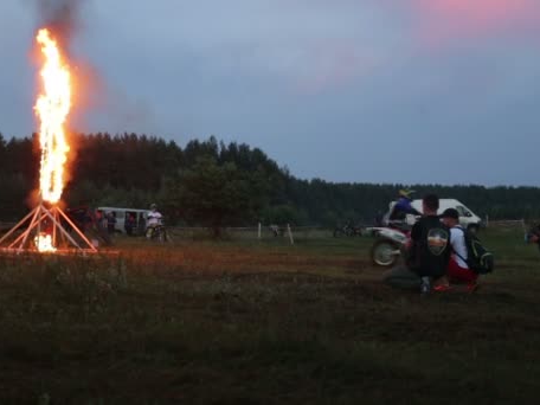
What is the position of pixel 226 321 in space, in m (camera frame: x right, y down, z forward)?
(-0.43, 1.17, 8.47)

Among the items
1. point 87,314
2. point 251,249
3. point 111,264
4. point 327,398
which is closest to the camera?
point 327,398

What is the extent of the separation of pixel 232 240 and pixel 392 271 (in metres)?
27.4

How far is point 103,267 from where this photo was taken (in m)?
13.6

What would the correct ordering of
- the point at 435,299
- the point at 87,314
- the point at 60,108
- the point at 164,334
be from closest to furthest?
the point at 164,334, the point at 87,314, the point at 435,299, the point at 60,108

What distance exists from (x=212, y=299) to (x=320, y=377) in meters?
4.50

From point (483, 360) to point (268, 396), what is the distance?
2.07 meters

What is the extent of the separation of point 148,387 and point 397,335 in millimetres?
2979

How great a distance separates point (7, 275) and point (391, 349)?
6.71 meters

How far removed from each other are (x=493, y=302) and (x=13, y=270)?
6799 mm

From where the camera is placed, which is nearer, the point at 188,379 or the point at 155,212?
the point at 188,379

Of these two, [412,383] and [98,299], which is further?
[98,299]

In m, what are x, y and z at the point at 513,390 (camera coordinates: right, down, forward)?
(1.58, 1.22, 5.67)

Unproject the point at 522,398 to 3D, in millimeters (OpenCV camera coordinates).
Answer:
(1588, 1232, 5476)

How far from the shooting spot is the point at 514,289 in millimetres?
13182

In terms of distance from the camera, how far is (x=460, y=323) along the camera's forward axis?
8404 mm

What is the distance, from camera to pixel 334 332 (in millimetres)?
7931

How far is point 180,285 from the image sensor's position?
1196 centimetres

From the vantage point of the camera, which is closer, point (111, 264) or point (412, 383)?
point (412, 383)

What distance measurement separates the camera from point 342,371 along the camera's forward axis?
6.14m

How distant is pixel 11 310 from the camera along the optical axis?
863 cm

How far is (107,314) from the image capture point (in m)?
8.61

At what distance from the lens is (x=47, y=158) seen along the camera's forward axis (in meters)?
21.2
